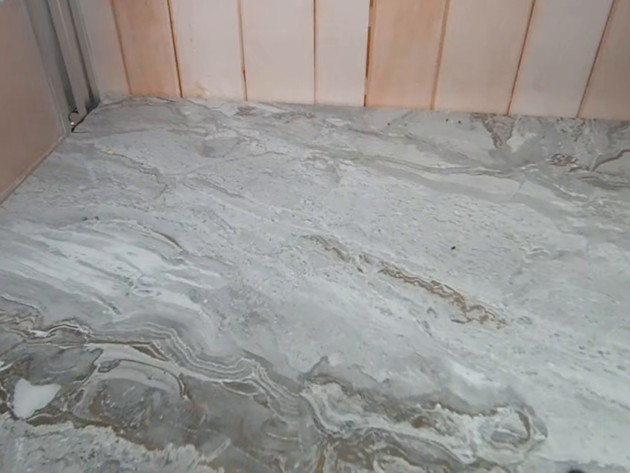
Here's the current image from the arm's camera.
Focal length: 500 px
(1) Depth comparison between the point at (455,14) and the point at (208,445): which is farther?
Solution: It's the point at (455,14).
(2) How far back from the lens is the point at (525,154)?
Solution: Roughly 15.3 inches.
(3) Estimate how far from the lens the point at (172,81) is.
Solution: That's 19.5 inches.
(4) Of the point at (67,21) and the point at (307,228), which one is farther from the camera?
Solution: The point at (67,21) is further.
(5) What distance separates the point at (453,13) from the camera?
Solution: Estimated at 17.1 inches.
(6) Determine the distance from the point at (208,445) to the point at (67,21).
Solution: Roughly 16.0 inches in a straight line.
